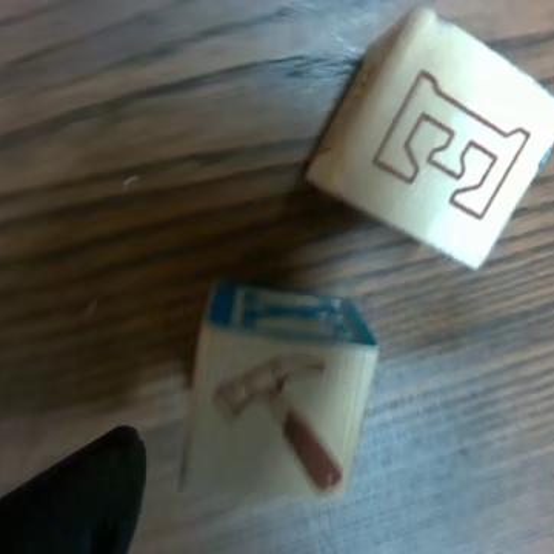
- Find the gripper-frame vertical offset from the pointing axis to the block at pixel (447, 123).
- 6.0 centimeters up
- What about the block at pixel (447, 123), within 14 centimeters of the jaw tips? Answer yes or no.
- yes
